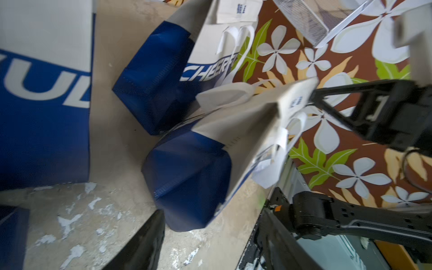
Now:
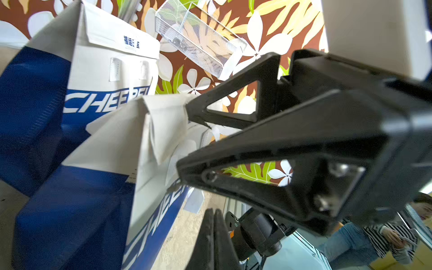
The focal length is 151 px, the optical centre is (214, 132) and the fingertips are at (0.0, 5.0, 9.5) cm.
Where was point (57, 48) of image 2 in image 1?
[185, 19]
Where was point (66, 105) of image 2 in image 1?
[183, 75]
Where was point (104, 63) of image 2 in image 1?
[217, 38]
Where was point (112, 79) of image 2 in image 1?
[217, 52]
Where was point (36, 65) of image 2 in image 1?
[166, 35]
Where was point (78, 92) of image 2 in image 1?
[193, 65]
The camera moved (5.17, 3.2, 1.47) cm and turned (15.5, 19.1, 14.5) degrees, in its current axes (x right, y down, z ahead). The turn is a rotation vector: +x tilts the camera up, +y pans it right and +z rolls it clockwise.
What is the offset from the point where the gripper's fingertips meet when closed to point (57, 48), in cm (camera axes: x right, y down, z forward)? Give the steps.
In image 1: (185, 19)
Lens distortion: small
With the camera's turn undone = (185, 19) rotated by (-15.5, -19.1, -14.5) degrees = (112, 78)
Disparity in x = 112 - 57 = 55 px
Pixels from centre = 112 - 214 = -102 px
Depth = (focal length · move right - pixels from centre · move ahead) / disparity = (151 · 5.17 - (-102) · 1.47) / 55 = (780.67 - (-149.94)) / 55 = 930.61 / 55 = 16.9 cm
Right of the camera ≈ -17.6 cm
Down from the camera ≈ -8.9 cm
From the fingertips = (right, down, depth) - fingertips = (-17.6, -8.9, 16.9) - (0.0, 5.0, 9.5) = (-17.6, -13.9, 7.4) cm
If I closed now, would that point be between the fingertips? no
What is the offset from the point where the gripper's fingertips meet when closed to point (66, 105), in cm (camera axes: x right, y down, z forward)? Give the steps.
In image 1: (183, 75)
Lens distortion: small
With the camera's turn undone = (183, 75) rotated by (-15.5, -19.1, -14.5) degrees = (118, 130)
Disparity in x = 118 - 66 = 52 px
Pixels from centre = 118 - 214 = -96 px
Depth = (focal length · move right - pixels from centre · move ahead) / disparity = (151 · 5.17 - (-96) · 1.47) / 52 = (780.67 - (-141.12)) / 52 = 921.79 / 52 = 17.7 cm
Right of the camera ≈ -17.3 cm
Down from the camera ≈ -3.0 cm
From the fingertips = (right, down, depth) - fingertips = (-17.3, -3.0, 17.7) - (0.0, 5.0, 9.5) = (-17.3, -8.0, 8.2) cm
If I closed now, would that point be between the fingertips? no
